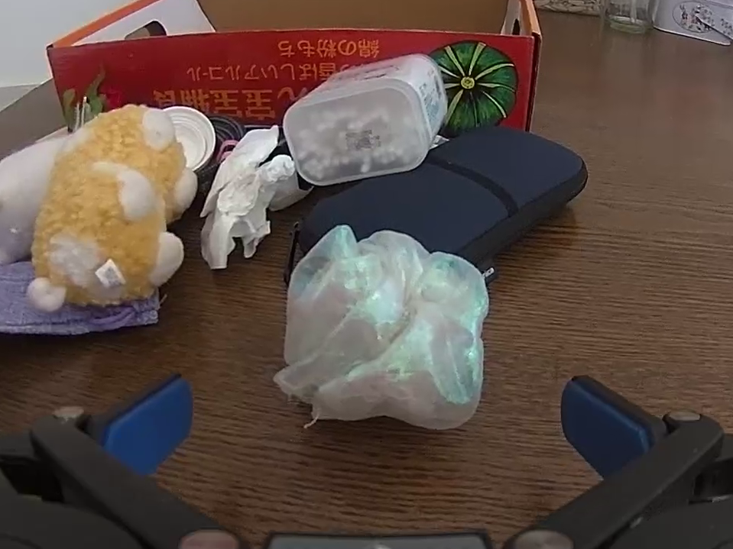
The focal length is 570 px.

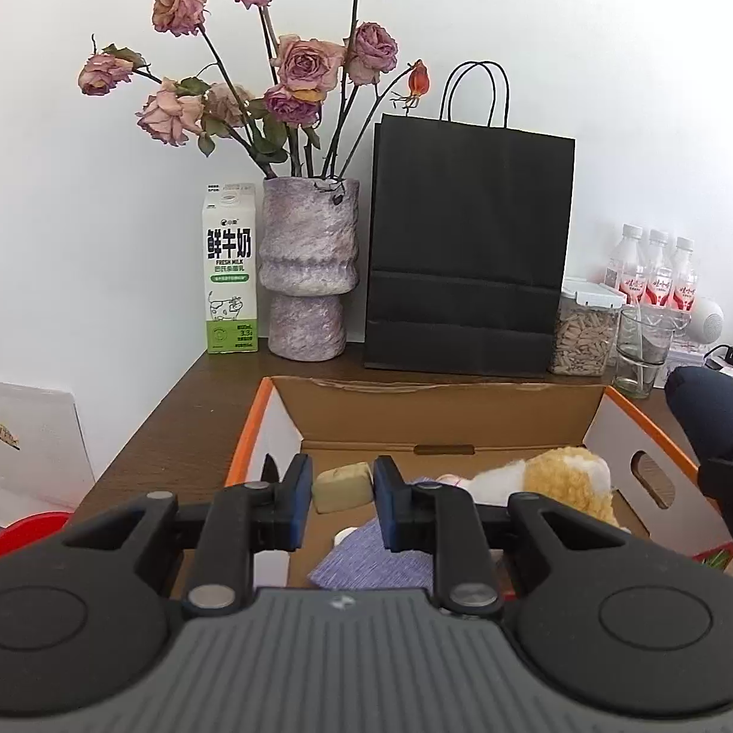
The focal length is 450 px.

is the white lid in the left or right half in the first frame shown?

left

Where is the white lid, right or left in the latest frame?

right

